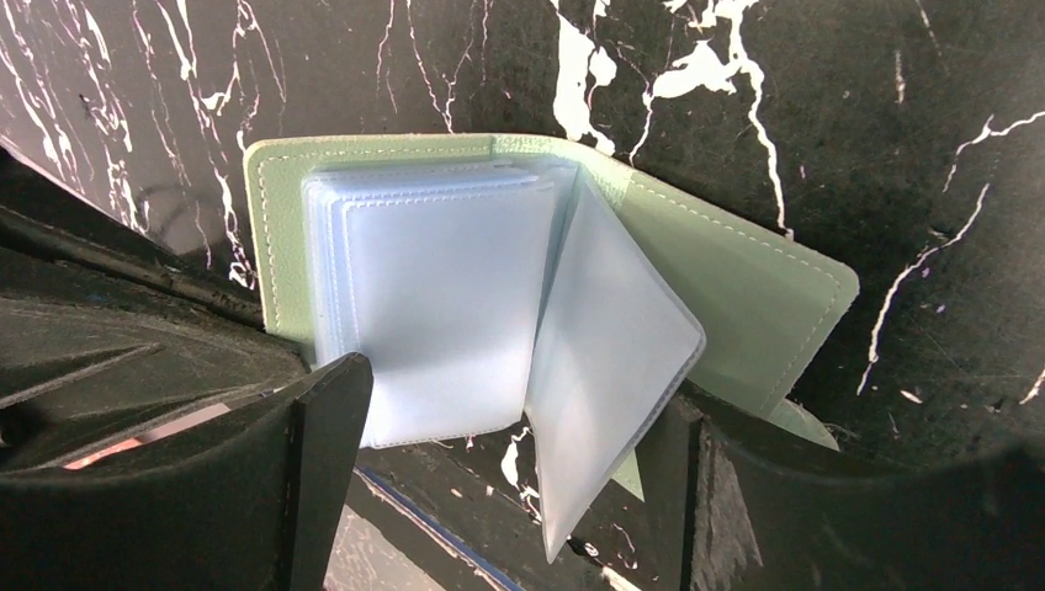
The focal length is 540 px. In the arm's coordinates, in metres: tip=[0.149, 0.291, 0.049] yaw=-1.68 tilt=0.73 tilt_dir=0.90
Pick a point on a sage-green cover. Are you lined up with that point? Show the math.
Sage-green cover: at (767, 292)
Where the gripper would land if lowered straight down: (507, 354)
Gap right in the picture ≈ 0.059 m
Gap up in the picture ≈ 0.029 m
Picture right, in the arm's axes = (cos(yaw), sin(yaw)) = (cos(-1.68), sin(-1.68)) = (-0.109, -0.994)
Picture up, in the arm's axes = (-sin(yaw), cos(yaw)) = (0.994, -0.109)
Move = gap right × picture right + gap up × picture up = 0.059 × (-0.109, -0.994) + 0.029 × (0.994, -0.109) = (0.022, -0.062) m
New position = tip + move = (0.149, 0.291) + (0.022, -0.062) = (0.171, 0.229) m
Length of the move = √(0.022² + (-0.062)²) = 0.066 m
Lined up (within 0.02 m)? 0.066 ≥ 0.02, so no
